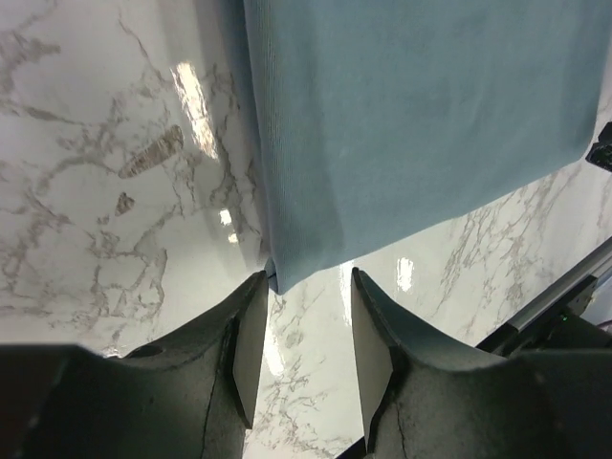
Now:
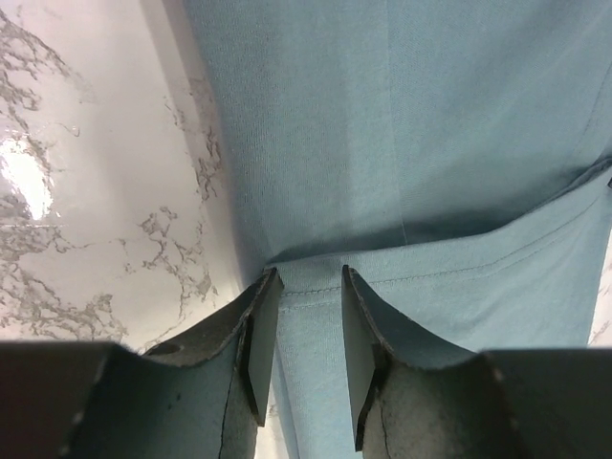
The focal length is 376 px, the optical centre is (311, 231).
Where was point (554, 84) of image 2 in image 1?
out of view
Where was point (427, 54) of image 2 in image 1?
out of view
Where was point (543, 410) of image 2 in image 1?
on the gripper
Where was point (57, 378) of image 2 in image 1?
on the gripper
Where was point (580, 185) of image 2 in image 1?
out of view
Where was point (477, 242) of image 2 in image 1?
out of view
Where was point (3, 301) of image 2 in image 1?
out of view
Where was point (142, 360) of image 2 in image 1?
on the gripper
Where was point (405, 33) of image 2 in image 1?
out of view
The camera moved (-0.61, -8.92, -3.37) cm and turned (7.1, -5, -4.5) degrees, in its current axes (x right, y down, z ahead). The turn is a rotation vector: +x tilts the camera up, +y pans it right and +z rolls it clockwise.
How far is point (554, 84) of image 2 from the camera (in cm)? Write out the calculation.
Same point in image 1: out of view, so can't triangulate
Depth ≈ 19.0 cm
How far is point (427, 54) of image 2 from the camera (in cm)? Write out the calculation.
Same point in image 1: out of view, so can't triangulate
Depth ≈ 15.2 cm
